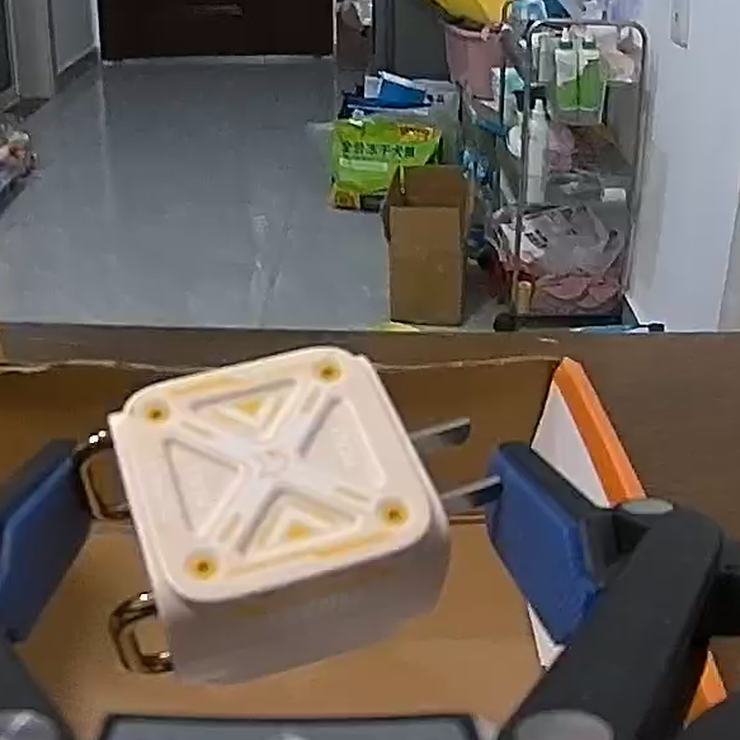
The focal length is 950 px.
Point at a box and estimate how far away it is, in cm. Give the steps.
Location: (430, 199)
Edge pixels: (387, 243), (466, 246)
Span in pixels = sqrt((466 - 387)**2 + (246 - 243)**2) = 79 px
Physical span ~ 17.3 cm
Distance from the camera = focal length * physical span / span in pixels = 950 * 17.3 / 79 = 208.0 cm
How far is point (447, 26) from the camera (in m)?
2.680
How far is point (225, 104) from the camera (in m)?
3.993
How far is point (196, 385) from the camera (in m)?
0.133
